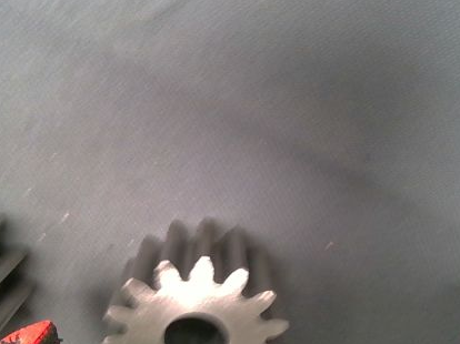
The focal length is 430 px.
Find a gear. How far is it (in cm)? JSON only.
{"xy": [195, 334], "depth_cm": 10.8}
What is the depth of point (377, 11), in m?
0.098
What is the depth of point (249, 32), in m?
0.098
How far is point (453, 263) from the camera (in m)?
0.120
